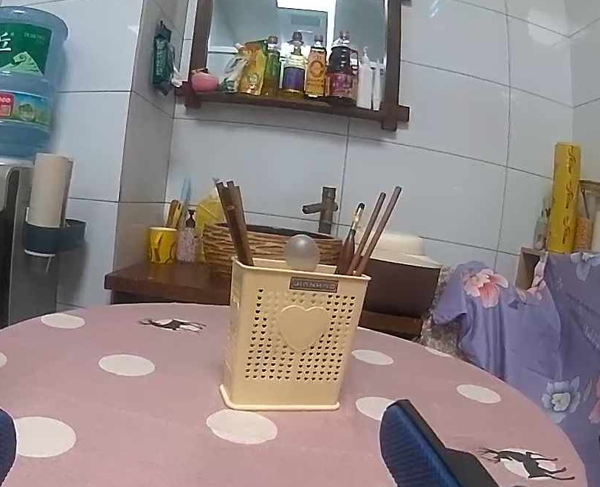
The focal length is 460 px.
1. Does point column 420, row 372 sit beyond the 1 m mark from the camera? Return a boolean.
False
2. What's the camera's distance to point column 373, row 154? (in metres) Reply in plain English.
Roughly 1.51 m.
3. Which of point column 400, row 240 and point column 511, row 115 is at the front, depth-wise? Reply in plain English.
point column 400, row 240
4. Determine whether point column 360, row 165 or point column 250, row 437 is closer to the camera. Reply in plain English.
That would be point column 250, row 437.
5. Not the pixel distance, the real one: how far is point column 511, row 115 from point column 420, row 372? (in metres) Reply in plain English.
They're about 1.22 m apart.
